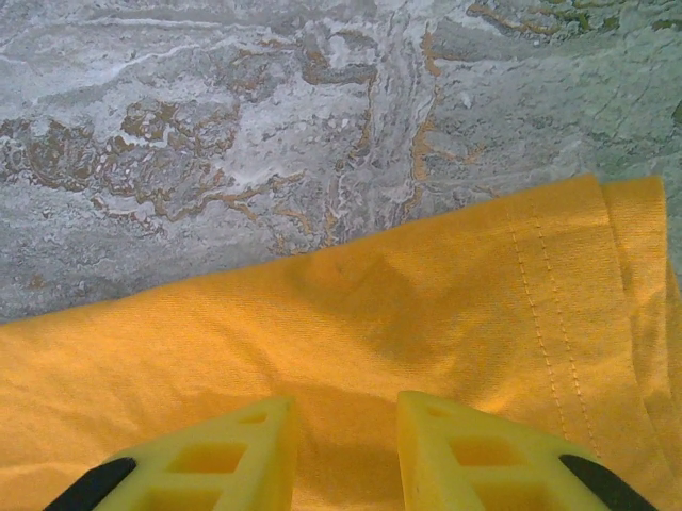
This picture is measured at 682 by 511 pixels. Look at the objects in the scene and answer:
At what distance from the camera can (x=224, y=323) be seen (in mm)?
138

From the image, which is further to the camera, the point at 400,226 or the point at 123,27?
the point at 123,27

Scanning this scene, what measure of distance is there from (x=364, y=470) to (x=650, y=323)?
0.092 m

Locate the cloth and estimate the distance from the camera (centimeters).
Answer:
[426, 298], 11.9 centimeters

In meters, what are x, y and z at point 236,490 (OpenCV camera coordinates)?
(-0.014, 0.031, 0.054)

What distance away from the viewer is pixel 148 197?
155 mm

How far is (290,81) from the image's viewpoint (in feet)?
0.458

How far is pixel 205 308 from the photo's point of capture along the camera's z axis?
14.0cm

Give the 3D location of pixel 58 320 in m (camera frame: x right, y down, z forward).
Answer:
(-0.112, 0.026, 0.162)

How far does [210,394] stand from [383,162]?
0.100 m

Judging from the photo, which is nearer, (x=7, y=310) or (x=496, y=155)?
(x=496, y=155)

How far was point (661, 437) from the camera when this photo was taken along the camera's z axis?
0.358ft

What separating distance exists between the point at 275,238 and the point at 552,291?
86 millimetres

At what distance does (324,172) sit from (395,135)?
2.6 centimetres

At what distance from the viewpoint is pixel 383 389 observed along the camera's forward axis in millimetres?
127

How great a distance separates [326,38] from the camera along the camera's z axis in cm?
13.6

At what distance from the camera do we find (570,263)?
104 mm

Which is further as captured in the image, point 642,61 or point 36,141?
point 36,141
